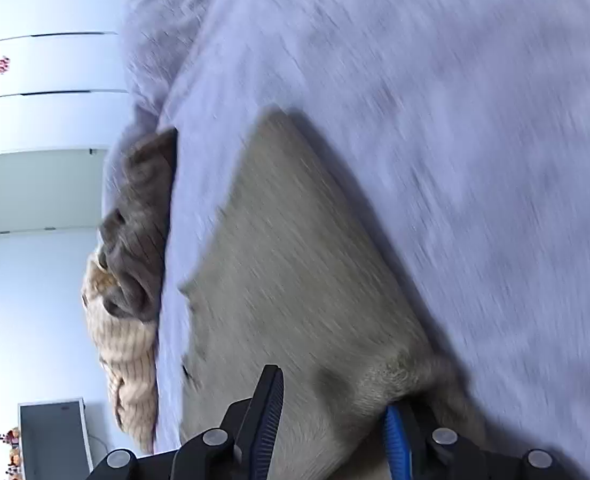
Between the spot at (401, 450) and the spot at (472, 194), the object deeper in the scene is the spot at (472, 194).
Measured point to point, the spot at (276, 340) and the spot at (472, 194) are 11.7 cm apart.
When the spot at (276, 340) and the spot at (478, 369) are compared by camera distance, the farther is the spot at (276, 340).
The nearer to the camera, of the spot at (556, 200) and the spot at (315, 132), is the spot at (556, 200).
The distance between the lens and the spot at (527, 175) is 7.3 cm.
